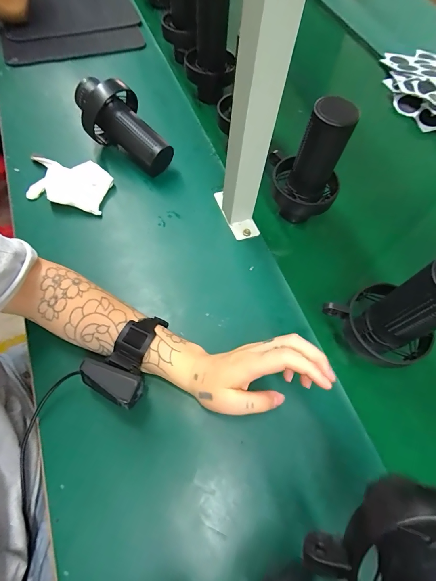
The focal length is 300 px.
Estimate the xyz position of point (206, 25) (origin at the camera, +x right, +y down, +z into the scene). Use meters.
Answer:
(-0.020, -0.446, 0.499)

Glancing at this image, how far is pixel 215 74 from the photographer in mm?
555

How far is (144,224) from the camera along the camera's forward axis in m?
0.47

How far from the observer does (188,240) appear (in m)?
0.46

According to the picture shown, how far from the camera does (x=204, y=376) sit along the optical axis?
1.008ft

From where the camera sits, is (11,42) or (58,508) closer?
(58,508)

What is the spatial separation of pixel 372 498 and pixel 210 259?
0.33 m

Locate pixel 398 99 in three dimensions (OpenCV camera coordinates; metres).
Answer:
(0.390, -0.414, 0.642)

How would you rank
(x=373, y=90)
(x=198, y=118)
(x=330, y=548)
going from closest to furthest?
(x=330, y=548), (x=198, y=118), (x=373, y=90)

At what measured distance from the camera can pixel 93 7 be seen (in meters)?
0.71

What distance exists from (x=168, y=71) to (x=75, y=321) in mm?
584

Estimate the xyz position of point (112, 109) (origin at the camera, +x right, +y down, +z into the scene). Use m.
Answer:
(-0.164, -0.282, 0.464)

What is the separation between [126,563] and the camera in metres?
0.29

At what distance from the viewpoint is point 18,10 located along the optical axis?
2.011 feet

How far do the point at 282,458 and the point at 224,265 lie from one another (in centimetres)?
26.3

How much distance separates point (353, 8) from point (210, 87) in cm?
55.9

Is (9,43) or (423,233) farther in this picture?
(423,233)

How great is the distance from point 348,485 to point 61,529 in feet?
0.98

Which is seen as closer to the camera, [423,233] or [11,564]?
[11,564]

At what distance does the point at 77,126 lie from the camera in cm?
62.8

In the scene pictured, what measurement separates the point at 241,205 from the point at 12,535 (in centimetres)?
48.0

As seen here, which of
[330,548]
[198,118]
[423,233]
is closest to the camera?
[330,548]

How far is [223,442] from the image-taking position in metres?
0.35
